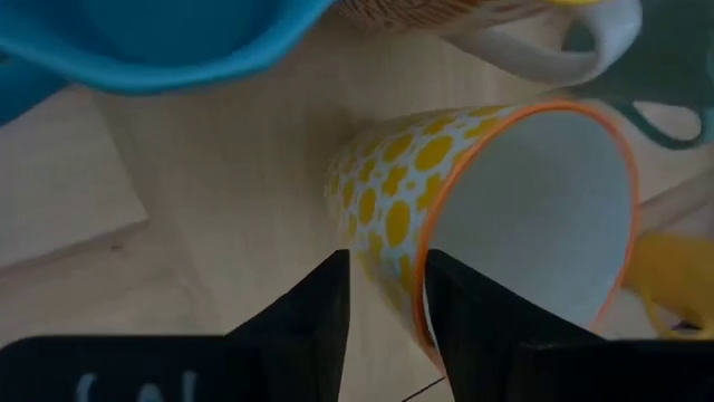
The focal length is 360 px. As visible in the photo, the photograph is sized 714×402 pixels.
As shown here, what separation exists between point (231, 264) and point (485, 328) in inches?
5.36

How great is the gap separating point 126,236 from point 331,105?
13.2cm

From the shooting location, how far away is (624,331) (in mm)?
408

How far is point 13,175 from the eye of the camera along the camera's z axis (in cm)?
16.8

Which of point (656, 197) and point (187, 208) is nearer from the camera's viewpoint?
point (187, 208)

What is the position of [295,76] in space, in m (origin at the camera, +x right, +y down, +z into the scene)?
(-0.029, -0.057, 0.161)

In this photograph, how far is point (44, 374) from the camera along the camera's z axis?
0.035m

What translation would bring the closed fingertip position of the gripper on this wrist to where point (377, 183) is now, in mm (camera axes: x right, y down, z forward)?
(-5, -25, 4)

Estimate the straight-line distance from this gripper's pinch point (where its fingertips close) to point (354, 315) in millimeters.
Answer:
108

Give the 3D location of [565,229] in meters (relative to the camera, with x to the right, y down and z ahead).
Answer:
(0.074, 0.009, 0.129)

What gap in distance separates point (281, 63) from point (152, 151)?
0.065 meters

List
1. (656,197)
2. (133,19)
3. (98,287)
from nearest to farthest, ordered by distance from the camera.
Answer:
(133,19) < (98,287) < (656,197)

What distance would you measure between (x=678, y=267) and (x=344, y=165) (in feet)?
1.278

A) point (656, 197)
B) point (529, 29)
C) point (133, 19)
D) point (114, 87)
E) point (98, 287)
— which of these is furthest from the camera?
point (656, 197)

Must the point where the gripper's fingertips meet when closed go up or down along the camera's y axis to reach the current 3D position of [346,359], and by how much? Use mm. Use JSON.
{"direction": "down", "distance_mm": 73}

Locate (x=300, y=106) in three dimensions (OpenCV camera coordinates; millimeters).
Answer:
(-27, -45, 166)

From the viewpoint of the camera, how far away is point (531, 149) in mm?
122

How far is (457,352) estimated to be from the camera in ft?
0.265

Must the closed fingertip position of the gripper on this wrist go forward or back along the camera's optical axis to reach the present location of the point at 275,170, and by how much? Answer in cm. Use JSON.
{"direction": "forward", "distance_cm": 5.9}

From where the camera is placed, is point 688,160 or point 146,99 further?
point 688,160

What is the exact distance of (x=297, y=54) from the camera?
0.159m

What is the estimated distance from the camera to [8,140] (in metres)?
0.165

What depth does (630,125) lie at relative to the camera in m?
0.321

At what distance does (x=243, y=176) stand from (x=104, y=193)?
8.2cm

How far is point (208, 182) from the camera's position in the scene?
15.9 centimetres

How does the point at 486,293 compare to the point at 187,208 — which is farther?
the point at 187,208

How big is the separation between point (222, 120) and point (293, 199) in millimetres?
48
